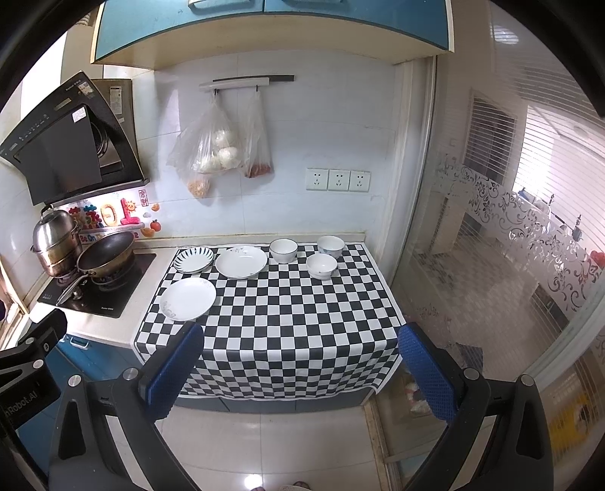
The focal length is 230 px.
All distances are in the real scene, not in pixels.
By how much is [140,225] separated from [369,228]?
3.653 ft

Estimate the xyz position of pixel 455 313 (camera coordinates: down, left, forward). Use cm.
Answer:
(16.7, -46.0, 57.0)

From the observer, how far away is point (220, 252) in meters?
0.979

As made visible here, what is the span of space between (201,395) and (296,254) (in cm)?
71.3

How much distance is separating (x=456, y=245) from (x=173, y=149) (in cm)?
103.4

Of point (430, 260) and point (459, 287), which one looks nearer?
point (459, 287)

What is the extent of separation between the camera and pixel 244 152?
742 millimetres

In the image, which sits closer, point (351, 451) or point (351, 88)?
point (351, 88)

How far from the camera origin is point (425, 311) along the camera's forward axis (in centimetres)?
73.5

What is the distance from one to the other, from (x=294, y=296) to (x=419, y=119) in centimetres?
76.2

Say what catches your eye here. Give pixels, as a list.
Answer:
- frosted glass door (511, 264)

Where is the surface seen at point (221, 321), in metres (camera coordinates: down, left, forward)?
(0.202, 0.251, 0.680)

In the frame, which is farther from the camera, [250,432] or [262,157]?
[250,432]

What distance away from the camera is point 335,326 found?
685mm

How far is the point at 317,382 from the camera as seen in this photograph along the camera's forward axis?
70.5cm

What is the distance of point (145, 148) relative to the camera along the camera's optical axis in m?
0.728

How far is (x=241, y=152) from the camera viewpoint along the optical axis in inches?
29.02

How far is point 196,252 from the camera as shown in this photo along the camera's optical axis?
0.973m
